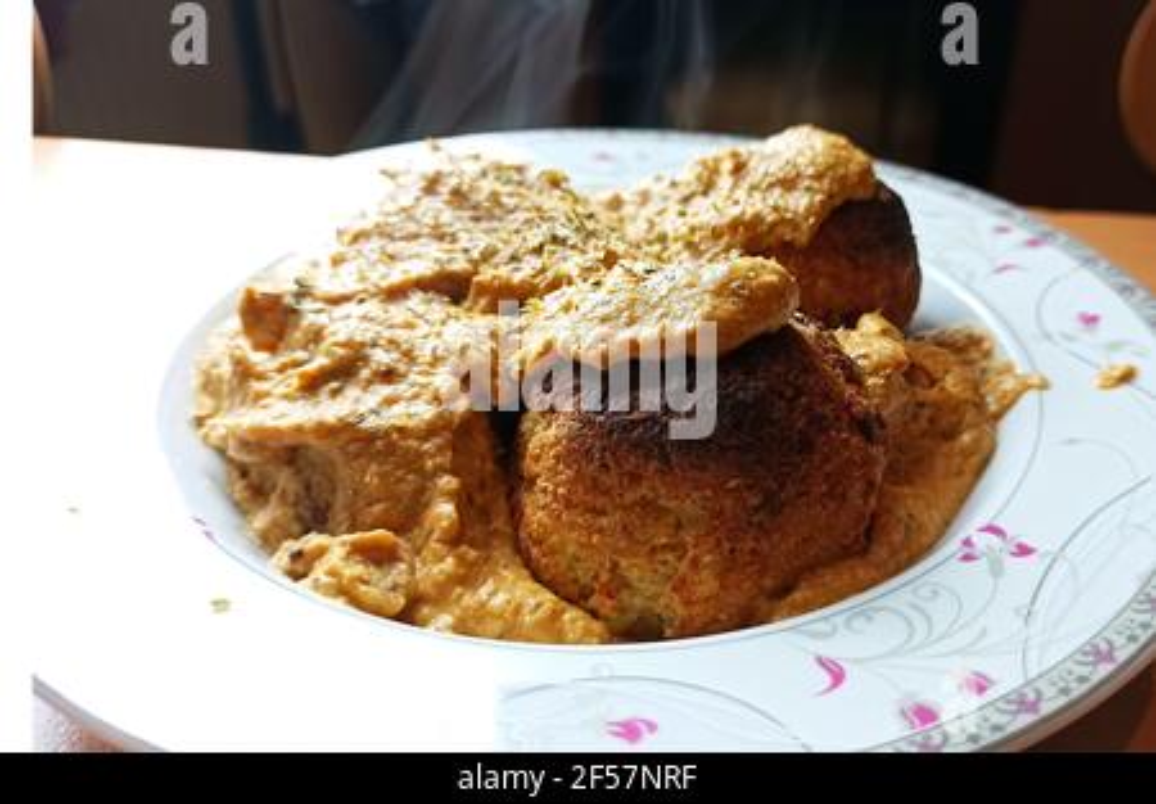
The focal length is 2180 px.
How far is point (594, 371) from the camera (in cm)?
42.8
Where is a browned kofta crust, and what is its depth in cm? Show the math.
Position in the image: (705, 491)
Opposite edges: (530, 563), (879, 422)
Span in pixels = √((879 − 530)² + (563 − 422)²) = 376 px
True span ≈ 7.3 cm
Depth = focal length × true span ÷ span in pixels = 2180 × 7.3 ÷ 376 = 42.3 cm
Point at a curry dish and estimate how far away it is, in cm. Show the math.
Position in the image: (574, 473)
Opposite edges: (196, 419), (1036, 381)
Span in pixels = √((1036 − 196)² + (419 − 381)²) = 841 px
True span ≈ 17.2 cm
Depth = focal length × true span ÷ span in pixels = 2180 × 17.2 ÷ 841 = 44.6 cm
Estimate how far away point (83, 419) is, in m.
0.471
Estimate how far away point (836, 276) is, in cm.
49.3
